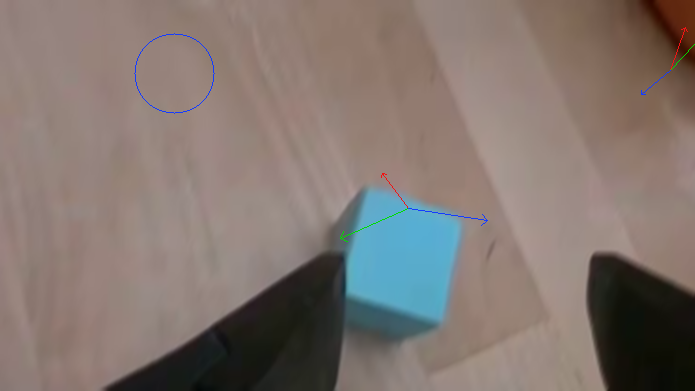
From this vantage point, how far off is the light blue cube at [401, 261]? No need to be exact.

Approx. 16 centimetres

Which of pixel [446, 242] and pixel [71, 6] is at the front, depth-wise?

Pixel [446, 242]

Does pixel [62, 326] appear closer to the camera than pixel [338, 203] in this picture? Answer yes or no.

Yes

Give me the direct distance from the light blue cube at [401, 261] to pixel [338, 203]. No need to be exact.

Approx. 4 centimetres

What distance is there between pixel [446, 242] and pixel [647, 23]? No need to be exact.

Approx. 17 centimetres

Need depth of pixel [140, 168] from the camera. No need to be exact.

Approx. 18 centimetres

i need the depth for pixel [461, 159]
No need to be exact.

Approx. 20 centimetres

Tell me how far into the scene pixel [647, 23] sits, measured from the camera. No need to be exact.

Approx. 25 centimetres

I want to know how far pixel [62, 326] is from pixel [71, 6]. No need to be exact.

Approx. 10 centimetres

